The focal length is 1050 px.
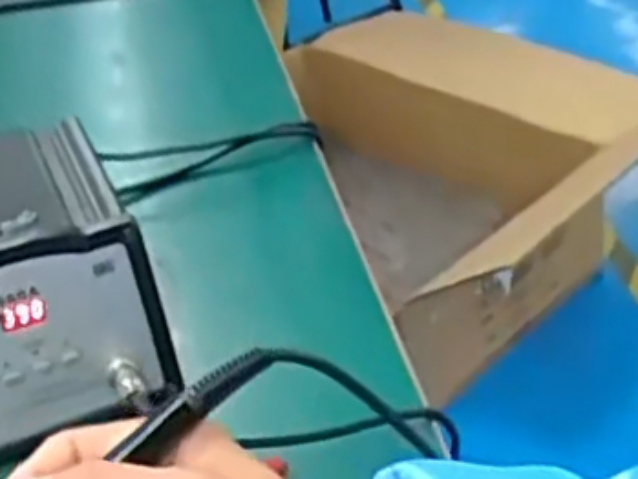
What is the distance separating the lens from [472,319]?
155.4cm

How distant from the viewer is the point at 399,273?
1.871 meters

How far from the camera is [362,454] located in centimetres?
49.4

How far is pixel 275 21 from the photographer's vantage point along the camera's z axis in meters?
2.320

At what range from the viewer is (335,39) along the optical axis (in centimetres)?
210.5

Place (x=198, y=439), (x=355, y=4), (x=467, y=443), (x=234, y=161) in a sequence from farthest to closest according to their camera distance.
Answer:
1. (x=355, y=4)
2. (x=467, y=443)
3. (x=234, y=161)
4. (x=198, y=439)

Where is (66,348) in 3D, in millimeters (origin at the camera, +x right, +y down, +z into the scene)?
(-126, 54, 529)

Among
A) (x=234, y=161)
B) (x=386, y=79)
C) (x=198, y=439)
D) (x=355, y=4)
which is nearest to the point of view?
(x=198, y=439)

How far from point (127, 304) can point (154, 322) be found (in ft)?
0.056

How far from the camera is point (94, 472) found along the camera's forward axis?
31.9cm

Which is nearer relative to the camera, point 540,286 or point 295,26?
point 540,286

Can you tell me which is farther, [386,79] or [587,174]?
[386,79]

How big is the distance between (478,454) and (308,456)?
3.730ft

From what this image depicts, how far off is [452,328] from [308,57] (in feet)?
2.767

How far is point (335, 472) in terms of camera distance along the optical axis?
497 millimetres

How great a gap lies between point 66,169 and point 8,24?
1.829 feet

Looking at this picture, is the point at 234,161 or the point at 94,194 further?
the point at 234,161

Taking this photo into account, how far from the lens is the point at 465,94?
1.946 m

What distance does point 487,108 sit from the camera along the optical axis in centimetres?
190.5

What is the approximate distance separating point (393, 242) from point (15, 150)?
136.8cm

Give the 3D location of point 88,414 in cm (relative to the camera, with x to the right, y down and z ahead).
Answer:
(-11.7, 8.9, 53.7)

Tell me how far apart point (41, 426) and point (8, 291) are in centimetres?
7.3

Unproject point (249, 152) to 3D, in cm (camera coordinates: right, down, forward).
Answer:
(-4.8, -6.0, 73.0)
